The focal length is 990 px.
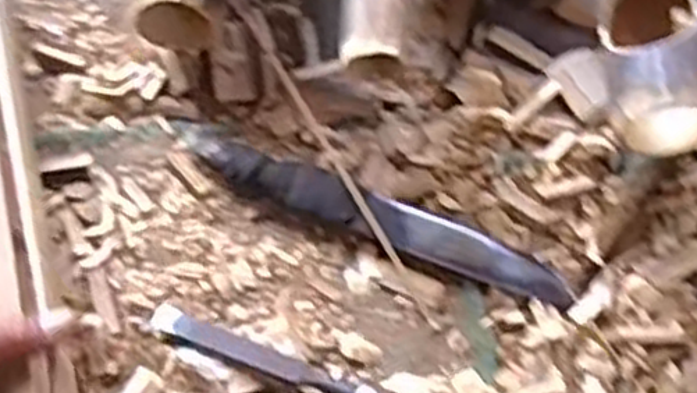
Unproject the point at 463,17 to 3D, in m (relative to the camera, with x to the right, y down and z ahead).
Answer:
(0.086, -0.134, 0.747)

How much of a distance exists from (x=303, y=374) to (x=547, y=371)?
15.8 centimetres

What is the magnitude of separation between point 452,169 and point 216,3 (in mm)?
201

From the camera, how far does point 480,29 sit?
29.21 inches

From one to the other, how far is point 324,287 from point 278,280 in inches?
1.21

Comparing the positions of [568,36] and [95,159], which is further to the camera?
[568,36]

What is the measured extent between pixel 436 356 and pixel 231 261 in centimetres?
14.9

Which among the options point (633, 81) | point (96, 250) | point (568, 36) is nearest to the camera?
point (633, 81)

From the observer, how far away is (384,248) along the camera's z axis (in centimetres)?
67.0

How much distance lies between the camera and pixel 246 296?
0.651 meters

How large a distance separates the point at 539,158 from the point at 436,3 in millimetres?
145

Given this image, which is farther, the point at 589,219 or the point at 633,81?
the point at 589,219

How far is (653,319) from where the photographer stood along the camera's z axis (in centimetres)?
66.3

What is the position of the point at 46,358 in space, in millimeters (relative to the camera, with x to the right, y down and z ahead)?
(-158, 85, 515)

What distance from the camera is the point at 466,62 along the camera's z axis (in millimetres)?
736

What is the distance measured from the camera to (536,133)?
724mm

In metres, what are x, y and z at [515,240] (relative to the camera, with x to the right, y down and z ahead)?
(0.113, 0.030, 0.677)

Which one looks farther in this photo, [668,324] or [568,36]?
[568,36]

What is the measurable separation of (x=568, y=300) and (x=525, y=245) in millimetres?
46

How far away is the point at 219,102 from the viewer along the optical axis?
70.5 cm

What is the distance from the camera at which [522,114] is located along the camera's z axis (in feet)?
2.374

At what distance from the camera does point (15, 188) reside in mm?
581

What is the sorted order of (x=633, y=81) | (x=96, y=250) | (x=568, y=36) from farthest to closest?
1. (x=568, y=36)
2. (x=96, y=250)
3. (x=633, y=81)
